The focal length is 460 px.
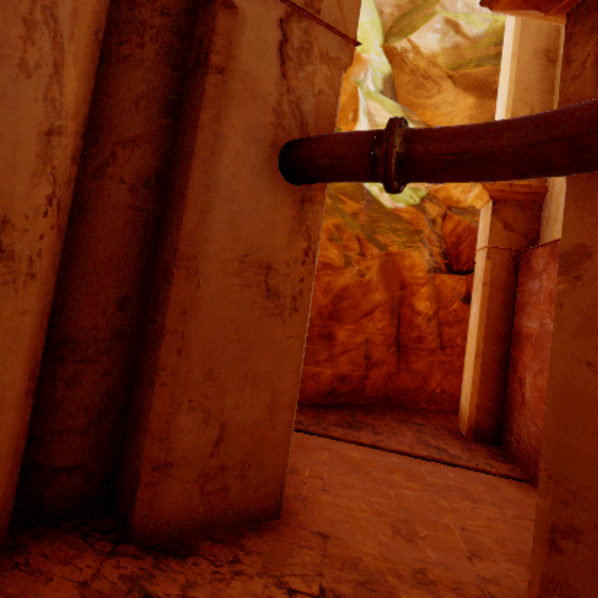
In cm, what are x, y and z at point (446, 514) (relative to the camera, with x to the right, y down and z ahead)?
(185, 274, 682)

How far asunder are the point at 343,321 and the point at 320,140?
7.26 m

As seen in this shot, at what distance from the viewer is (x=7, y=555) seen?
4006mm

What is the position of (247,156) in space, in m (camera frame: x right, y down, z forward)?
(-0.56, -1.54, 4.77)

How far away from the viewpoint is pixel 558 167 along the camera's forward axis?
3621mm

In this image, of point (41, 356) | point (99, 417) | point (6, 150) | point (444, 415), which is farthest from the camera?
point (444, 415)

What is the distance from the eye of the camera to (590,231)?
162 inches

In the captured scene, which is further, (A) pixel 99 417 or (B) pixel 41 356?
(A) pixel 99 417

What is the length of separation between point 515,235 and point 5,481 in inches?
404

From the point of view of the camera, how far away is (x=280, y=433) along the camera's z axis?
556cm

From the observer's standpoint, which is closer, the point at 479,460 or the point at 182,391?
the point at 182,391

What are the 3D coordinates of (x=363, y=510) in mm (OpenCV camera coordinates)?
(747, 2583, 6404)

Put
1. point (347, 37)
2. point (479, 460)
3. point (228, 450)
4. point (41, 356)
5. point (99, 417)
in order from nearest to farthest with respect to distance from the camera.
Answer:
point (41, 356)
point (99, 417)
point (228, 450)
point (347, 37)
point (479, 460)

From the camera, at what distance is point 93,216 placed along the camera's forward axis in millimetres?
4385

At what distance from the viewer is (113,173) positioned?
4.45 metres

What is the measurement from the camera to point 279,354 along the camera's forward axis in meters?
5.40

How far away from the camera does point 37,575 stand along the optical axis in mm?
3868

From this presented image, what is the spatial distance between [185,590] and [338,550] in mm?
1790

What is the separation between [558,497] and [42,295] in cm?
455

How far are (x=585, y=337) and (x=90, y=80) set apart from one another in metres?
4.75

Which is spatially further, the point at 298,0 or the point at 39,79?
the point at 298,0

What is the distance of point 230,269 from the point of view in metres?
4.81

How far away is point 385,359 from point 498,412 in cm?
288
